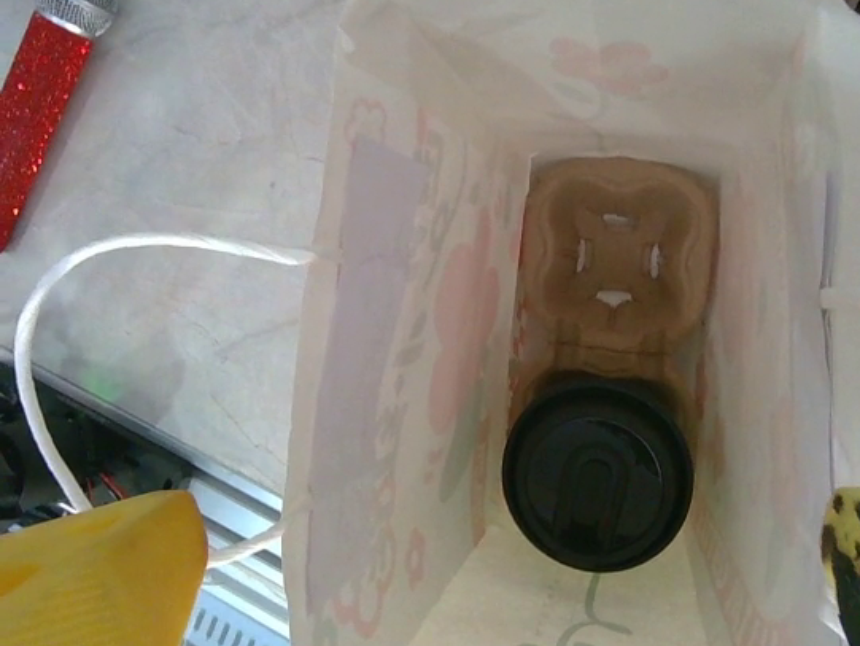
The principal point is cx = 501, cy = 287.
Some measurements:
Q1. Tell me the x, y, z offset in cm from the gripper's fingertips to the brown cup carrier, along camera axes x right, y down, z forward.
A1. (7.0, -6.0, 29.1)

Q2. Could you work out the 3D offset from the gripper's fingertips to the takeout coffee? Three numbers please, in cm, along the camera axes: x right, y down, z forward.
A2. (4.2, 4.9, 18.7)

